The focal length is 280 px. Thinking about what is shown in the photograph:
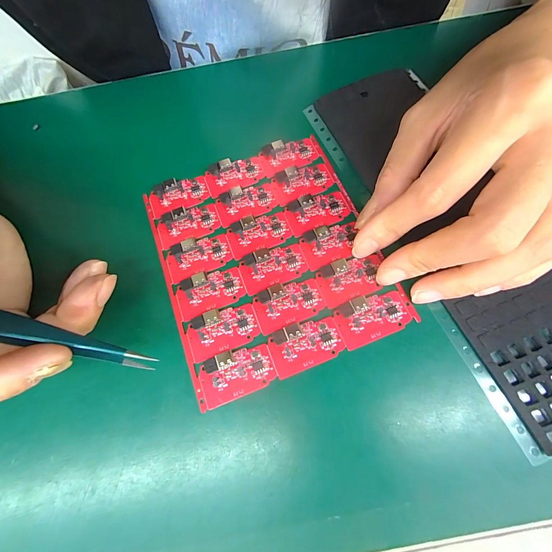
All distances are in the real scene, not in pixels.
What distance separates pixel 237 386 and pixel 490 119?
0.148m

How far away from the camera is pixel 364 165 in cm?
16.7

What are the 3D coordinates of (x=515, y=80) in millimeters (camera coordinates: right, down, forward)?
(82, -67, 95)

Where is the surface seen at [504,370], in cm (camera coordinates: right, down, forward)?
(10.2, 4.2, 12.3)

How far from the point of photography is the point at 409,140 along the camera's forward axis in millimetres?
138

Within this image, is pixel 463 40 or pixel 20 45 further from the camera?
pixel 20 45

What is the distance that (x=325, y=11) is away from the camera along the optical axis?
7.49 inches

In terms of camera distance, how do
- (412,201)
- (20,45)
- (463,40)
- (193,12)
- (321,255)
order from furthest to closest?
(20,45) → (463,40) → (193,12) → (321,255) → (412,201)

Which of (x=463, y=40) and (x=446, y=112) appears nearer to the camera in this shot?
(x=446, y=112)

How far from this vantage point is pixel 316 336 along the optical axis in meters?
0.136

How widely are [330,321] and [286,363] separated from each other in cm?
3.0

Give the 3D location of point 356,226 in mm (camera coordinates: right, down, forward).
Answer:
(43, -27, 148)

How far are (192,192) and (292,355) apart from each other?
11.4cm

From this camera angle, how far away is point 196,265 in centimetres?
15.4

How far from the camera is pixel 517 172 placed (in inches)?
3.91

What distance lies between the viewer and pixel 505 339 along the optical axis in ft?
0.415

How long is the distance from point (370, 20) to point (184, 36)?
13.3 cm

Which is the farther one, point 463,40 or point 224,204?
point 463,40

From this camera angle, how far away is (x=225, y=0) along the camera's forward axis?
0.174 metres

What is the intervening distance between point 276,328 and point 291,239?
0.166 feet

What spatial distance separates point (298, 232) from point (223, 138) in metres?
0.147

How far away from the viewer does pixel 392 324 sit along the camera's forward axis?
0.136m

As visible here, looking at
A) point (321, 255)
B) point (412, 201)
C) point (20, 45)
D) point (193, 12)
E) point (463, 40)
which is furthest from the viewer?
point (20, 45)
